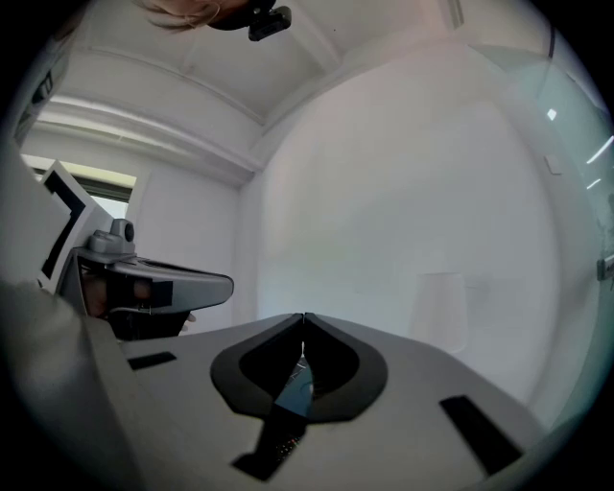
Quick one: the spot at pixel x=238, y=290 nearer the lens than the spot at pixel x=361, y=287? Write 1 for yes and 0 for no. 0
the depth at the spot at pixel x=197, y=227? 119.2cm
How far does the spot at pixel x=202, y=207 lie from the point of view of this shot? 124.3cm
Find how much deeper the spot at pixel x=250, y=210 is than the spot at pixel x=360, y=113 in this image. 62.3cm
